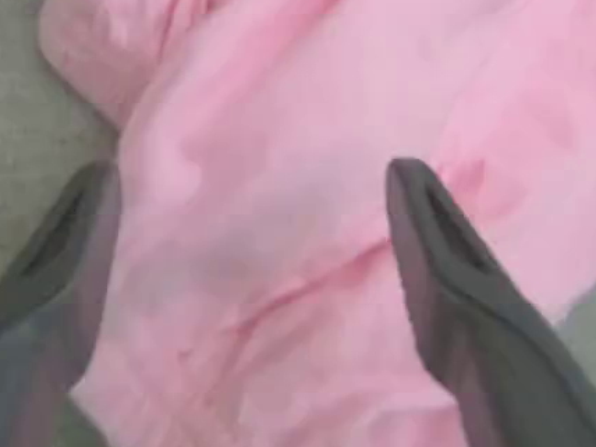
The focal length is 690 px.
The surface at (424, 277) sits 9.1 centimetres from the camera.
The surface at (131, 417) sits 13.5 centimetres from the camera.
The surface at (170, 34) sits 14.0 centimetres from the camera.
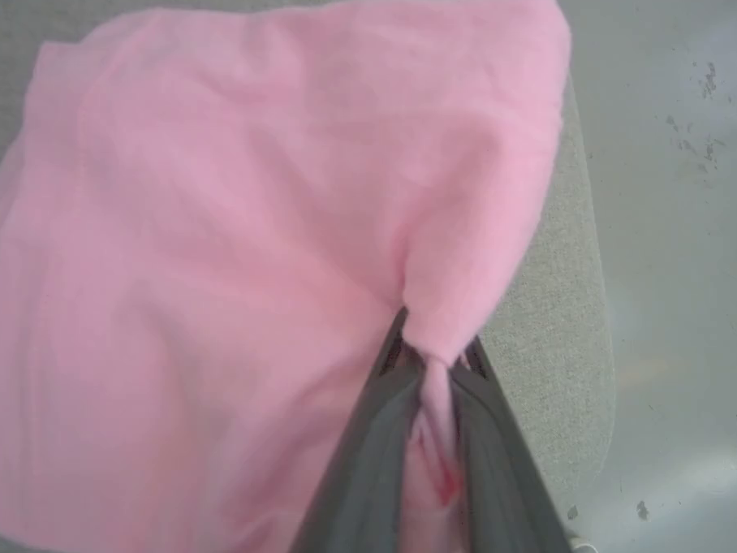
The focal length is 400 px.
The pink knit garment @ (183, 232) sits 11.7 centimetres from the camera.
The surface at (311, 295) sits 11.4 centimetres from the camera.
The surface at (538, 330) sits 18.2 centimetres from the camera.
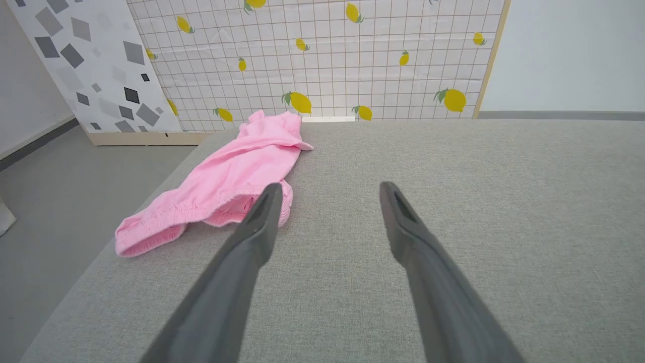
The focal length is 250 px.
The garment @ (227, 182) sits 28.3 centimetres from the camera.
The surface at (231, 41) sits 86.2 centimetres from the camera.
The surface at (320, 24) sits 80.5 centimetres from the camera.
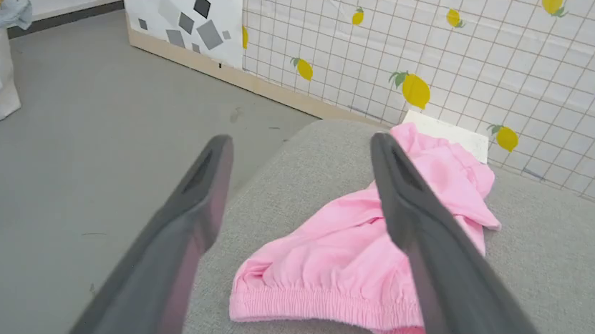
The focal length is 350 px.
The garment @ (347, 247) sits 28.4 centimetres from the camera.
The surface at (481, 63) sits 82.9 centimetres from the camera.
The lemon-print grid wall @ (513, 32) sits 76.0 centimetres from the camera.
